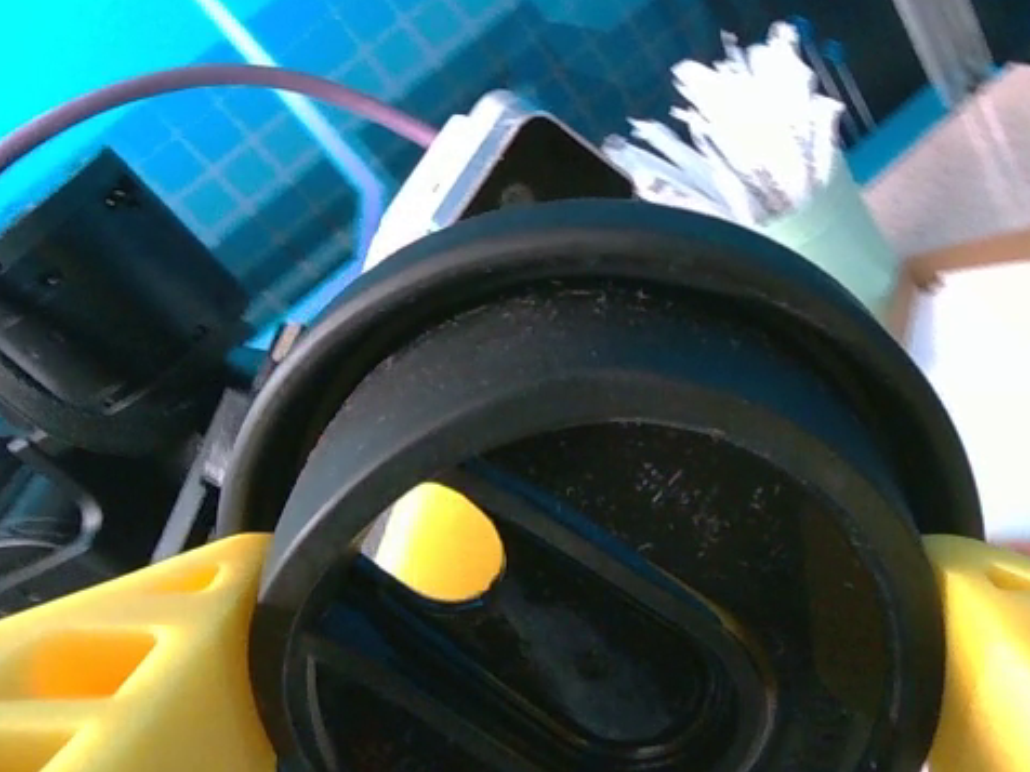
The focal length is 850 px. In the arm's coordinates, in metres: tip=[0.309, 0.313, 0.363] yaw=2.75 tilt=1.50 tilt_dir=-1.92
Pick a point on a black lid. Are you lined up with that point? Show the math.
Black lid: at (606, 455)
Where the gripper would land, going straight down: (602, 584)
Error right in the picture ~ 0.011 m
Error up in the picture ~ -0.001 m
Picture right, in the arm's axes = (cos(yaw), sin(yaw)) = (cos(2.75), sin(2.75)) = (-0.924, 0.382)
Picture up, in the arm's axes = (-sin(yaw), cos(yaw)) = (-0.382, -0.924)
Move = error right * picture right + error up * picture up = 0.011 * (-0.924, 0.382) + (-0.001) * (-0.382, -0.924) = (-0.010, 0.005) m
New position = tip + move = (0.309, 0.313) + (-0.010, 0.005) = (0.299, 0.318) m
Distance to move = sqrt((-0.010)**2 + 0.005**2) = 0.011 m
Lined up (within 0.02 m)? 0.011 < 0.02, so yes
